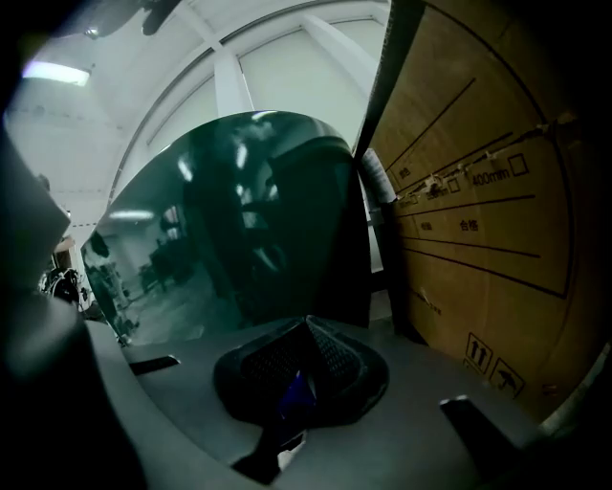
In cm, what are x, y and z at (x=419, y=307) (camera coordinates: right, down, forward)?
(21.2, 11.9, 21.9)

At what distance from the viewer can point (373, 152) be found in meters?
0.190

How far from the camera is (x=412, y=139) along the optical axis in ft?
0.350

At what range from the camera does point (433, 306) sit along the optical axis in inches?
6.73

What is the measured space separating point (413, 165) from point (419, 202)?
0.151 feet

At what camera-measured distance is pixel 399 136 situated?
0.399 ft

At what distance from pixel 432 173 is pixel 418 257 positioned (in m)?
0.132

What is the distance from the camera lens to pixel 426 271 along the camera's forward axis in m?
0.177

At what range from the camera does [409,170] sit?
0.451ft

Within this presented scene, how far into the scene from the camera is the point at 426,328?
19.7 cm

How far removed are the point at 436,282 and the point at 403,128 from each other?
19.6cm

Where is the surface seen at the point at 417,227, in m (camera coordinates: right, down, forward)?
(0.153, -0.024, 0.171)

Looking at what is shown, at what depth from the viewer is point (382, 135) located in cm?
14.8

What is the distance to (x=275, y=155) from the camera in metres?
0.155

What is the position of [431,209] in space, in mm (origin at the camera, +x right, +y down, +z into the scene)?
(140, -39, 129)
